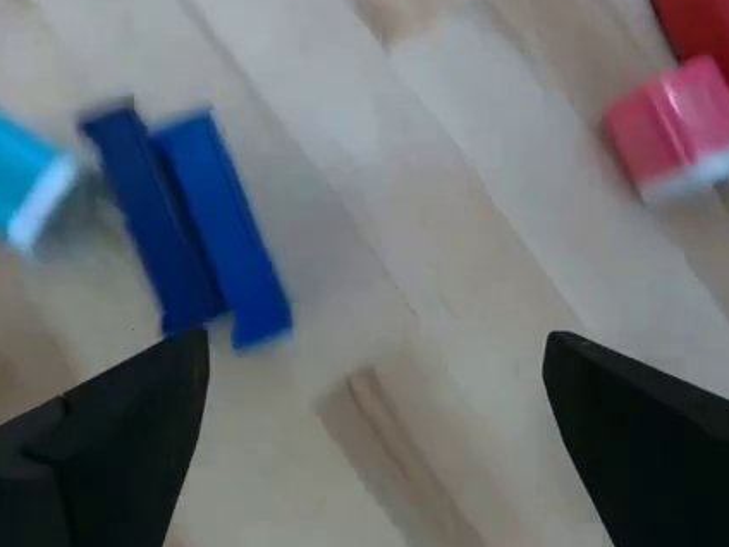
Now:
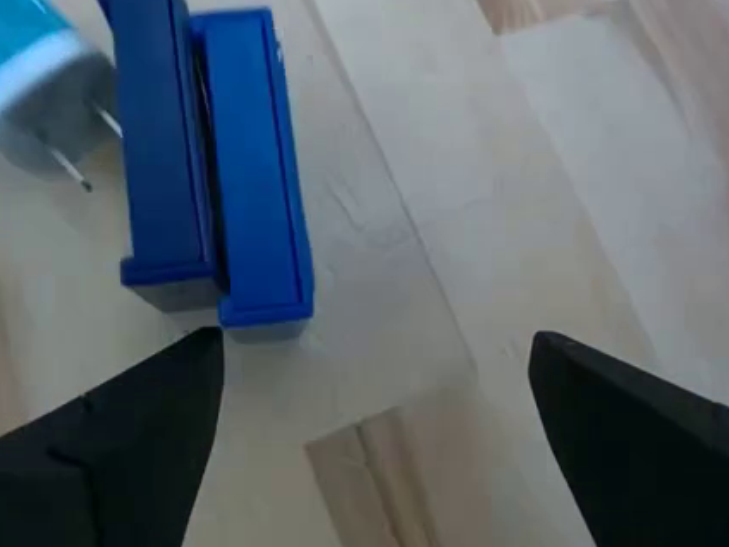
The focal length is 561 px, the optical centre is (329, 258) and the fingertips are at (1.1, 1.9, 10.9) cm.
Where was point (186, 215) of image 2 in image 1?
[193, 282]
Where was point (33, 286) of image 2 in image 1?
[84, 343]
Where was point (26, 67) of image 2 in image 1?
[43, 199]
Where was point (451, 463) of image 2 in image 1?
[413, 389]
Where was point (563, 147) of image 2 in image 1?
[453, 129]
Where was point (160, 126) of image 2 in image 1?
[157, 225]
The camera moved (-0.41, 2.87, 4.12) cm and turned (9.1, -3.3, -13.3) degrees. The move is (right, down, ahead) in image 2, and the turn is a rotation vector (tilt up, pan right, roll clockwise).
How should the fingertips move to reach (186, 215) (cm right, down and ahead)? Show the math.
In image 1: (193, 282)
Lens distortion: small
With the camera's turn undone = (193, 282) rotated by (-9.1, 3.3, 13.3) degrees = (213, 342)
Shift in y = 342 - 215 = 127 px
Pixels from centre = 342 - 258 = 84 px
Depth = (focal length * move down - pixels from centre * move ahead) / shift = (561 * 2.87 - 84 * 4.12) / 127 = (1610.07 - 346.08) / 127 = 1263.99 / 127 = 10.0 cm
Right of the camera = (x - centre x) * depth / focal length = (186 - 329) * 10.0 / 561 = -2.5 cm
Down from the camera = (y - centre y) * depth / focal length = (215 - 258) * 10.0 / 561 = -0.8 cm
From the fingertips = (right, down, depth) - fingertips = (-2.5, -0.8, 10.0) - (1.1, 1.9, 10.9) = (-3.6, -2.7, -0.9) cm
Is that point where the fingertips would close? no
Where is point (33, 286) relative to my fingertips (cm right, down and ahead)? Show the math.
In image 1: (84, 343)
Lens distortion: small
With the camera's turn undone = (84, 343) rotated by (-9.1, 3.3, 13.3) degrees = (92, 377)
Shift in y = 377 - 286 = 91 px
Pixels from centre = 377 - 258 = 119 px
Depth = (focal length * move down - pixels from centre * move ahead) / shift = (561 * 2.87 - 119 * 4.12) / 91 = (1610.07 - 490.28) / 91 = 1119.79 / 91 = 12.3 cm
Right of the camera = (x - centre x) * depth / focal length = (33 - 329) * 12.3 / 561 = -6.5 cm
Down from the camera = (y - centre y) * depth / focal length = (286 - 258) * 12.3 / 561 = 0.6 cm
From the fingertips = (right, down, depth) - fingertips = (-6.5, 0.6, 12.3) - (1.1, 1.9, 10.9) = (-7.6, -1.3, 1.4) cm
Is that point where the fingertips would close? no
